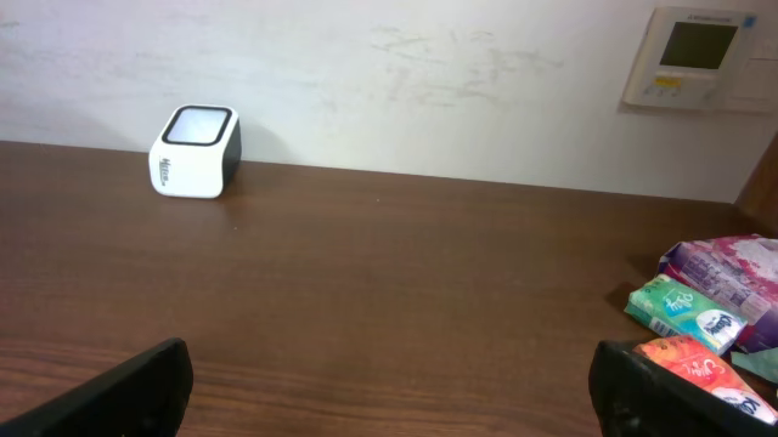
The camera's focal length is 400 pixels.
How far in the gripper's pointing direction does the packet at (669, 307) lie beyond the fingertips? Answer in cm.
Answer:
21.9 centimeters
So is the packet at (669, 307) left of the fingers, or right of them?
Answer:
right
